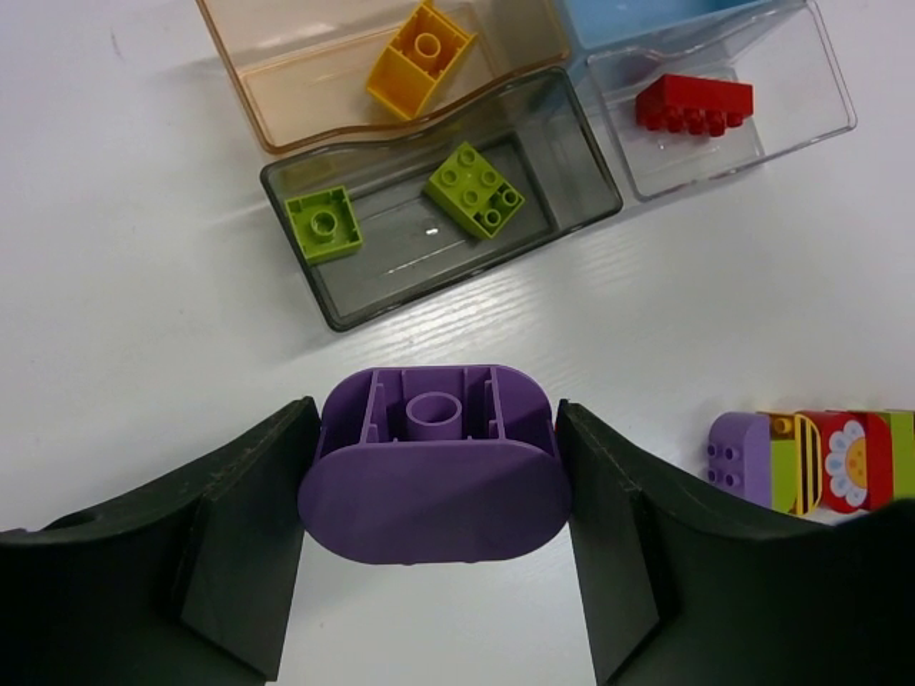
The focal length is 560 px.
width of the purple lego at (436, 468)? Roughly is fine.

Best guess: 5 centimeters.

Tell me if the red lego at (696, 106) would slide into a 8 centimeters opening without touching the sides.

Yep.

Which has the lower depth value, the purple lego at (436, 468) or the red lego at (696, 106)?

The purple lego.

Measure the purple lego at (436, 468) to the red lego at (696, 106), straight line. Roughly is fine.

Somewhere around 31 centimeters.

